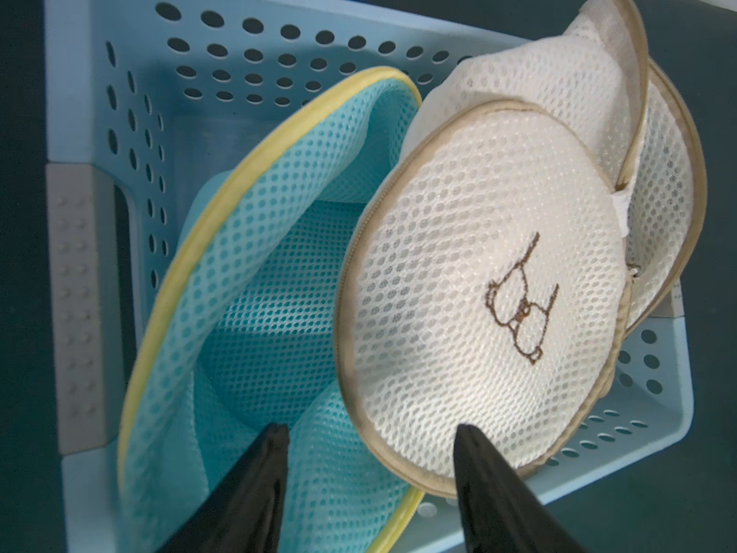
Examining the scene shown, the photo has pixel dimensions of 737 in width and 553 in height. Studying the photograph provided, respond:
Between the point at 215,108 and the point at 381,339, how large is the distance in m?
0.148

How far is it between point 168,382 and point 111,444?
0.037 metres

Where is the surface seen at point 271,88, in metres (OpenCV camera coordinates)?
(-0.050, -0.090, 0.157)

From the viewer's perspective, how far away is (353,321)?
10.5cm

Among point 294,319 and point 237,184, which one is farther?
point 294,319

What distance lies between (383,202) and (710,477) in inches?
18.46

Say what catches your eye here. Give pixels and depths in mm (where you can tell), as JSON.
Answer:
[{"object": "cream-white round mesh laundry bag", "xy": [486, 286]}, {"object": "pale-blue perforated plastic basket", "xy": [246, 47], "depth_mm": 131}]

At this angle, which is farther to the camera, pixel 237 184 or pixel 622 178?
pixel 622 178

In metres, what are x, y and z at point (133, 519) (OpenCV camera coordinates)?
(-0.057, 0.055, 0.077)

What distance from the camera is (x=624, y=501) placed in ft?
0.919

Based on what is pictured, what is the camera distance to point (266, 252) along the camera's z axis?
9.5 centimetres

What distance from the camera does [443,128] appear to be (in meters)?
0.104

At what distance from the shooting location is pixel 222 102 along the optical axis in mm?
162

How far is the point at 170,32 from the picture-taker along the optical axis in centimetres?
11.9

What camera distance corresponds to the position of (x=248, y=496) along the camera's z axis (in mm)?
70

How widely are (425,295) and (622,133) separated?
0.413 feet

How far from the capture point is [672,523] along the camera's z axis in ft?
0.985
